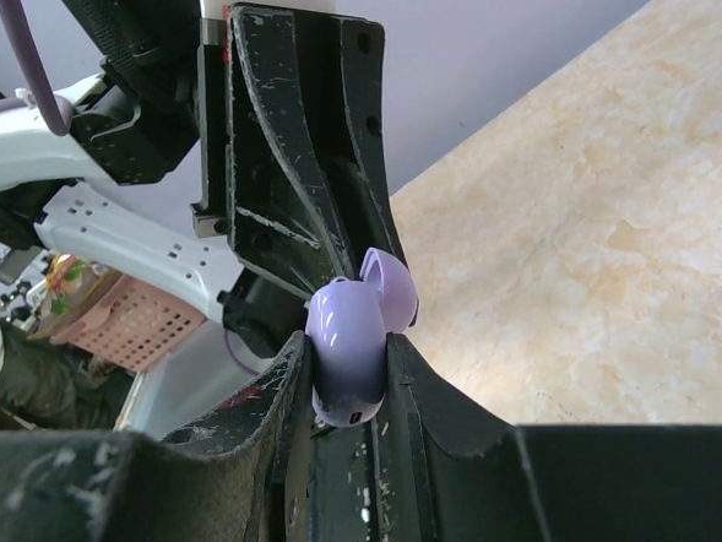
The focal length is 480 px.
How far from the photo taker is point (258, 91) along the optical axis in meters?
0.173

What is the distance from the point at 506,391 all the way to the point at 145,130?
31.5 centimetres

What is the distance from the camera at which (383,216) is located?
0.183 meters

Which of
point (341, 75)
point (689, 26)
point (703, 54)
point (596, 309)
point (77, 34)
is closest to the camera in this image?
point (341, 75)

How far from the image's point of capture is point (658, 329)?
0.325 meters

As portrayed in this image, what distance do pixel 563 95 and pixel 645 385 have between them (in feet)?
1.315

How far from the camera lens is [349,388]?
129mm

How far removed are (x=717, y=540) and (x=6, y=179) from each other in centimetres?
50.4

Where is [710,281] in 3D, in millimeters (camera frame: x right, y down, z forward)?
(239, 7, 321)

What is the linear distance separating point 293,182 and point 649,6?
24.19 inches

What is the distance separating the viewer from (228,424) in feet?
0.258

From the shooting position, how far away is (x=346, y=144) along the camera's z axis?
0.194 metres

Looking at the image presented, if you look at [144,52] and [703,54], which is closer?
[144,52]

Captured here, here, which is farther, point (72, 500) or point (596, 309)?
point (596, 309)

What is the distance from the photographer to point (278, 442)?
2.82 inches

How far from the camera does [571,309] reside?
15.12 inches

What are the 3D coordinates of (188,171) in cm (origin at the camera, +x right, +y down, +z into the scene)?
(-26.5, -15.3, 74.1)

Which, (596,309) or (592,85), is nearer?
(596,309)

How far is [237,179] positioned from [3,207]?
36.0 cm

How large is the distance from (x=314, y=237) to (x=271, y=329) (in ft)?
0.997

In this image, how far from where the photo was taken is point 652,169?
0.414 metres

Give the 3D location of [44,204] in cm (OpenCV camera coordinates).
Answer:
(-29.5, -6.2, 44.9)

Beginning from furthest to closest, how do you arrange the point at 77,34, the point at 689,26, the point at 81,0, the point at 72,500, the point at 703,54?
the point at 77,34
the point at 689,26
the point at 703,54
the point at 81,0
the point at 72,500
